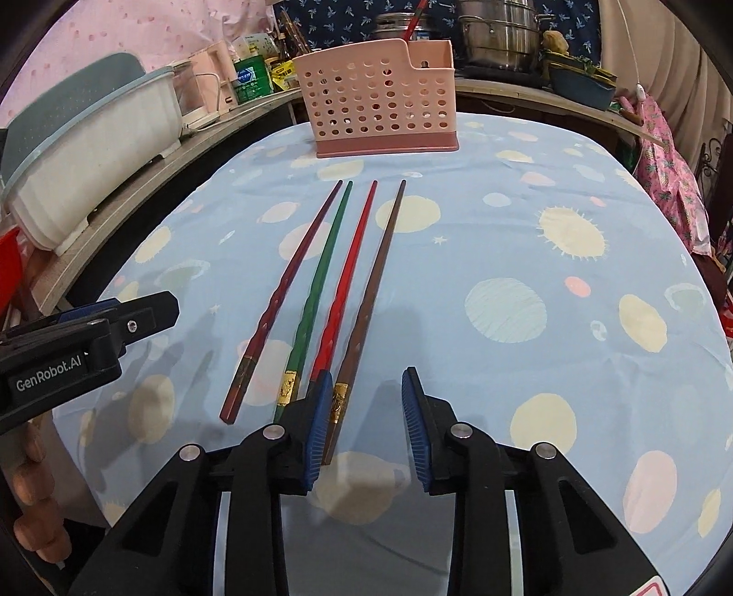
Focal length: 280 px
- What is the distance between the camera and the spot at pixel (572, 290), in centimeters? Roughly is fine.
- Approximately 15 centimeters
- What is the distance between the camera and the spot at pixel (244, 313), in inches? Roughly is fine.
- Approximately 7 inches
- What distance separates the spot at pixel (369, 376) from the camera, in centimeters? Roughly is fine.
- Approximately 14 centimeters
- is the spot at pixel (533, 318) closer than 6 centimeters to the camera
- No
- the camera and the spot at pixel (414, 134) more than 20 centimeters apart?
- Yes
